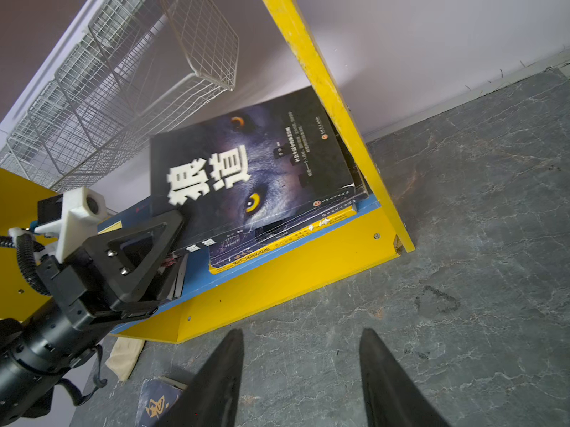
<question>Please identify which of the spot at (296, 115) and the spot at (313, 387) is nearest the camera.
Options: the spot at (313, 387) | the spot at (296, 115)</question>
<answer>the spot at (296, 115)</answer>
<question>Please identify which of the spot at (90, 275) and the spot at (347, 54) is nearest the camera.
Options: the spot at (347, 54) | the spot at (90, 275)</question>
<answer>the spot at (90, 275)</answer>
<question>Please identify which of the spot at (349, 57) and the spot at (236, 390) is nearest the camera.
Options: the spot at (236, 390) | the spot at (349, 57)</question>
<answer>the spot at (236, 390)</answer>
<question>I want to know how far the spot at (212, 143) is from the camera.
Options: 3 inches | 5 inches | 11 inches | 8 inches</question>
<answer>11 inches</answer>
